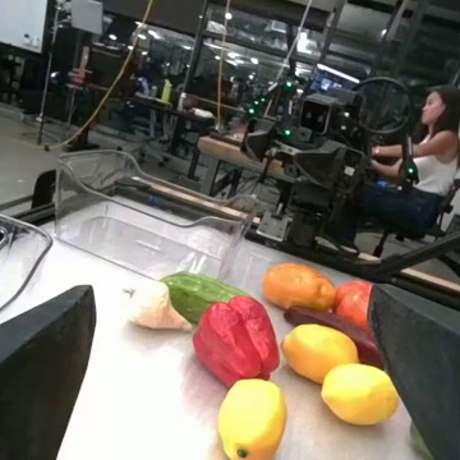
fingers to the red pepper forward along the approach axis: 207 millimetres
hand lateral shift for the red pepper: 23 millimetres right
TCP to the lemon at (359, 394) along tool axis: 184 millimetres
L/R of the lemon at (359, 394) w.r.t. gripper: right
tool-frame up/down offset to the lemon at (359, 394): 191 millimetres down
Cam-frame TCP up/down to face the red pepper: down
side shift to align with the green cucumber at (197, 289): 8 millimetres left
